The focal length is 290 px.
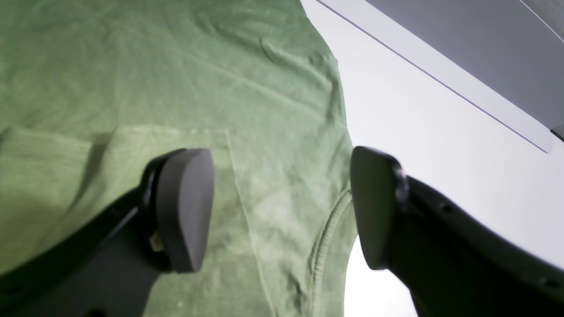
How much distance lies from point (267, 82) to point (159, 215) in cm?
19.6

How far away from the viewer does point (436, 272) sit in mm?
68

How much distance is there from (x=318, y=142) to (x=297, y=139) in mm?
20

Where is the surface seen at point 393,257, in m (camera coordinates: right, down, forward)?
(0.033, 0.029, 0.085)

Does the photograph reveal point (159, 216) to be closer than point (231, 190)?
Yes

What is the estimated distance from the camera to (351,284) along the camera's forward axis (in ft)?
0.711

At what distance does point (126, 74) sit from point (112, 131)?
0.045 m

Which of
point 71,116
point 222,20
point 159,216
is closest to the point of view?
point 159,216

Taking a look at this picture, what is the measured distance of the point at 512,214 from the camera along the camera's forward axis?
365mm

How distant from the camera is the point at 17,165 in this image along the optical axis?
15.8 cm

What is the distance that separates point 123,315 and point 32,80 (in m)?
0.181

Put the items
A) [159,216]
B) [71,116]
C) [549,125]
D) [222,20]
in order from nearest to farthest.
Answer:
[159,216], [71,116], [222,20], [549,125]

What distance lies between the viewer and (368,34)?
358 mm

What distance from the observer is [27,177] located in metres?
0.158

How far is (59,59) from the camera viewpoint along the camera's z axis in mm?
189

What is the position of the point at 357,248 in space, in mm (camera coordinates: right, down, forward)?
(60, 73, 230)

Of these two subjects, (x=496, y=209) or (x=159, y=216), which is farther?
(x=496, y=209)

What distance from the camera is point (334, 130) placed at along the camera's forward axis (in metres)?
0.265

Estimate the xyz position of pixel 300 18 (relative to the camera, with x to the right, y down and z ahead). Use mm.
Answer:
(19, -146, 305)

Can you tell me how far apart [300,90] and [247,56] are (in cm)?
5.5

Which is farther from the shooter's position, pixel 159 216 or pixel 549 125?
pixel 549 125

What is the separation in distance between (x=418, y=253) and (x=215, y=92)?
19.4 cm

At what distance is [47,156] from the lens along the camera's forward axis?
166 mm
